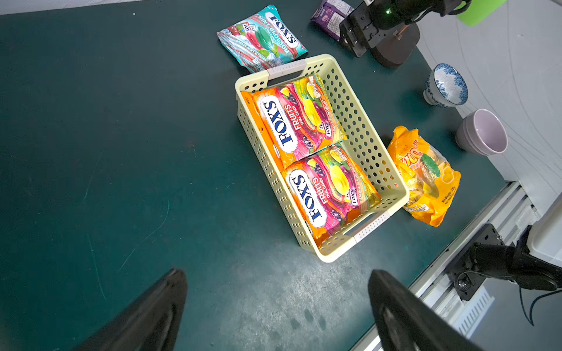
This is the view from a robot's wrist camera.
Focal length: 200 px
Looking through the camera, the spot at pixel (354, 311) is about 35.0 centimetres away.
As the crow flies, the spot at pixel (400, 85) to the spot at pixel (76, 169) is 70.5 centimetres.
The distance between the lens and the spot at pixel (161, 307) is 7.9 centimetres.
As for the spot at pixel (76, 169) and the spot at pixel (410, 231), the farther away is the spot at pixel (410, 231).
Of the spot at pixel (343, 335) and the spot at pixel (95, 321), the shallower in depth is the spot at pixel (95, 321).
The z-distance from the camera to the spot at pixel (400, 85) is 53.0 centimetres.
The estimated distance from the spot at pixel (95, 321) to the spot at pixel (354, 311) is 38.9 centimetres.
